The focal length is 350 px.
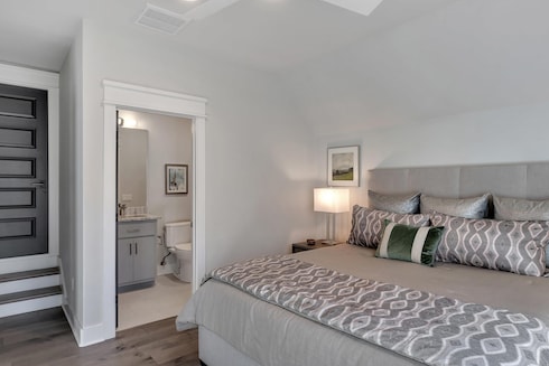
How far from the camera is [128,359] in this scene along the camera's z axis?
8.58 feet

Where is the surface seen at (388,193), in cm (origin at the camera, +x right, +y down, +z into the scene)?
(124, 11, 371)

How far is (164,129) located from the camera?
4989 mm

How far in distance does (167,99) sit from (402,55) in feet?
7.03

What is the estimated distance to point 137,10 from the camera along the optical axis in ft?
8.62

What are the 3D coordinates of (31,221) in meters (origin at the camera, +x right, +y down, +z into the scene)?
(-2.74, 0.43, 4.01)

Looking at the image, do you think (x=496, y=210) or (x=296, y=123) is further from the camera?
(x=296, y=123)

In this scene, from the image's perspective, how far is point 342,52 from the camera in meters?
3.28

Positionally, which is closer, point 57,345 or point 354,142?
point 57,345

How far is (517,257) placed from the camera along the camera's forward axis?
7.40 ft

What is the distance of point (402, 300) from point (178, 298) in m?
2.96

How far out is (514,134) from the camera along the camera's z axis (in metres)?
2.87

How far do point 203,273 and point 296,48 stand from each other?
93.2 inches

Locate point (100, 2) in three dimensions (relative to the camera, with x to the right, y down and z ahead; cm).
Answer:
(-124, -129, 252)

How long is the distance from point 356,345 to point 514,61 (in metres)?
2.43

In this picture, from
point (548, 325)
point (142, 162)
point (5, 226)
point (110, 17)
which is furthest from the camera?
point (142, 162)

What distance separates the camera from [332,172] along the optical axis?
4388mm

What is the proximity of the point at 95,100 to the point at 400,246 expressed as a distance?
8.89 ft

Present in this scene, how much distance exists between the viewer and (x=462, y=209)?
2807mm

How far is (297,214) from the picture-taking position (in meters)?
4.37

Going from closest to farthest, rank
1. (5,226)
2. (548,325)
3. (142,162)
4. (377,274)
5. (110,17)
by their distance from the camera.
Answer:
1. (548,325)
2. (377,274)
3. (110,17)
4. (5,226)
5. (142,162)

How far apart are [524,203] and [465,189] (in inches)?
22.1
